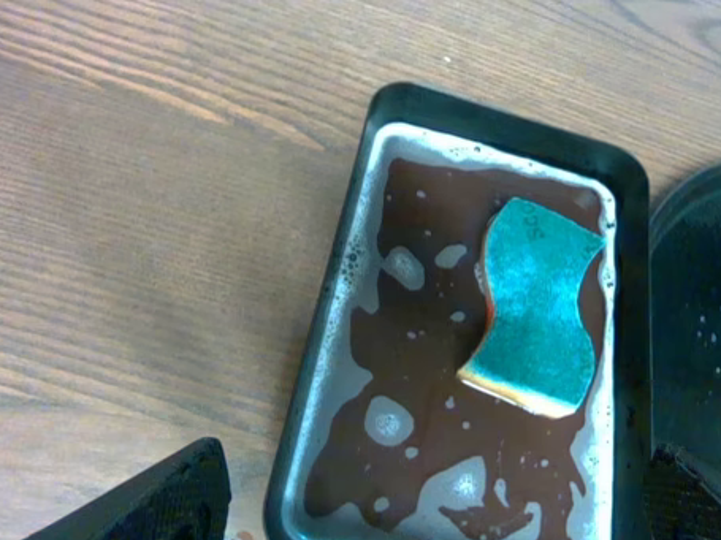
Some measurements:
* **end effector to the green sponge @ (531, 365) axial (inches):** 6.4
* **side offset the green sponge @ (531, 365) (inches; positive means right):** +2.0
